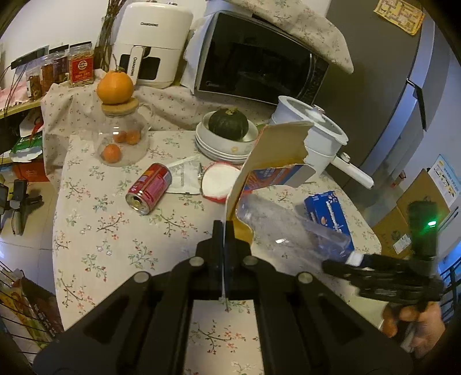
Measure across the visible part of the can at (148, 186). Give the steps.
Physical size ≈ 5.0 cm
Endpoints: (137, 179), (162, 196)
Size in the image = √((162 - 137)² + (196 - 179)²) = 30 px
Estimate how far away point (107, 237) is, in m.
0.228
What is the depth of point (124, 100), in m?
0.288
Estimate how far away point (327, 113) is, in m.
0.684
